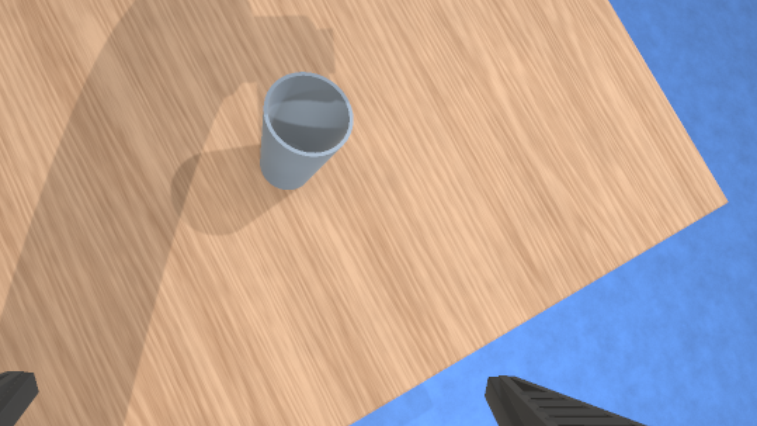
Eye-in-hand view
Operator: Which way should you move, and how far in each direction, so you point directly at the point at (x=246, y=55)?
Robot: The move is 49mm to the left and 47mm up.
Operator: Compute the lateral displacement of the cup at (x=304, y=127) from the center of the fingertips.
Robot: Probably 5mm to the right.
Operator: Am I, at my fingertips, closer than 280mm to the point at (x=226, y=197)?
Robot: No.
Operator: Tell me how much farther the gripper must advance to line up with the cup at (x=304, y=127).
Robot: 371mm from the fingertips.
Operator: Do we move right or left to line up with the point at (x=3, y=125)?
Robot: Left, as far as I can tell.
Operator: What's the distance from my viewpoint to the point at (x=246, y=55)?
Robot: It's 489mm away.
